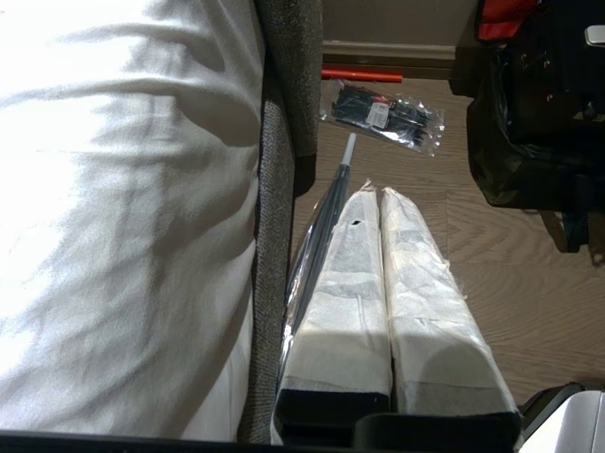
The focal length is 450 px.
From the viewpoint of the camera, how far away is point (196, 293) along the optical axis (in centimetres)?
27.1

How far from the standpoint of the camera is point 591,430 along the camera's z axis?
1.380 feet

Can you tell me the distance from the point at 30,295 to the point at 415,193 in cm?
68.1

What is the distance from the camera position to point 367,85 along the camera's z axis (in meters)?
0.86

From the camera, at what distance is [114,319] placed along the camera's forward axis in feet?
0.66

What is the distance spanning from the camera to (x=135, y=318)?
0.21m

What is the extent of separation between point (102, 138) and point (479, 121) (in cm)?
68.0

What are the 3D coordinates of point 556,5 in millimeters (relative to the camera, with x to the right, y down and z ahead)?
(340, -298, 562)

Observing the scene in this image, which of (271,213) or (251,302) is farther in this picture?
(271,213)

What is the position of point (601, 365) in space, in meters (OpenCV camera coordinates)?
(0.471, 0.220, 0.659)

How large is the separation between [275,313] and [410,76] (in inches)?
22.70

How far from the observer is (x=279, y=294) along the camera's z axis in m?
0.56

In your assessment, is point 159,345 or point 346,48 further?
point 346,48

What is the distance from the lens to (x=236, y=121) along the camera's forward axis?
1.136 ft

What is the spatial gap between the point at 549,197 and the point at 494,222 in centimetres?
9.8

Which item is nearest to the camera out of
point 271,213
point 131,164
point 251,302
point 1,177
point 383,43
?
point 1,177

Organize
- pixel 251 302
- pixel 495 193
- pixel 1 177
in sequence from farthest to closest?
pixel 495 193 > pixel 251 302 > pixel 1 177

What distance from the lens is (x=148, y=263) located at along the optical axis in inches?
8.67

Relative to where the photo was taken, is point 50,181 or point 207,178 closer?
point 50,181

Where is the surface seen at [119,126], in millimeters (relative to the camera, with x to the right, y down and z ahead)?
(-87, -47, 214)

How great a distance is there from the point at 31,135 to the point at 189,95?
0.09 m

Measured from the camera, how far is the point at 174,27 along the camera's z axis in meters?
0.24

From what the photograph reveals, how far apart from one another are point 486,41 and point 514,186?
242mm
